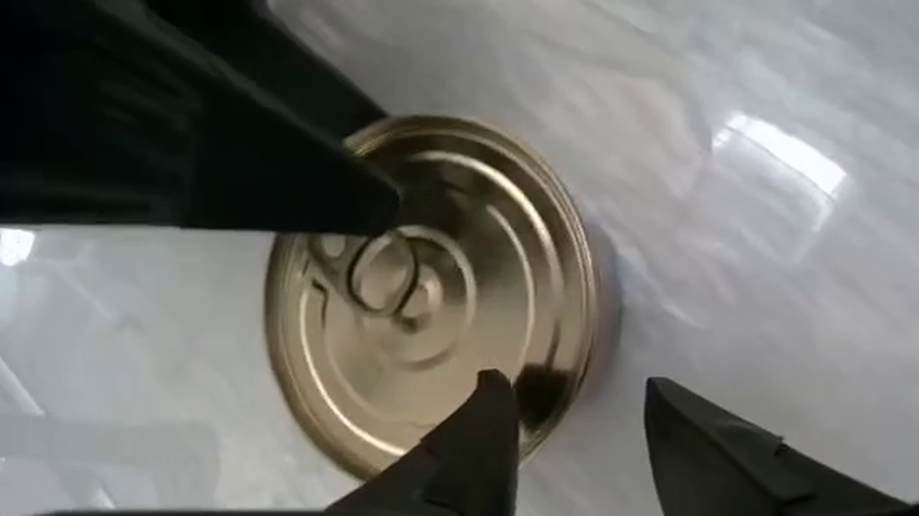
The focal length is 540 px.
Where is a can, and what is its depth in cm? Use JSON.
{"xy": [474, 292], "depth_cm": 11.6}
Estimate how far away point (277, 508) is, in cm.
19.2
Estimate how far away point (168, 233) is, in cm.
21.3
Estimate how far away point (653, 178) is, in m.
0.15
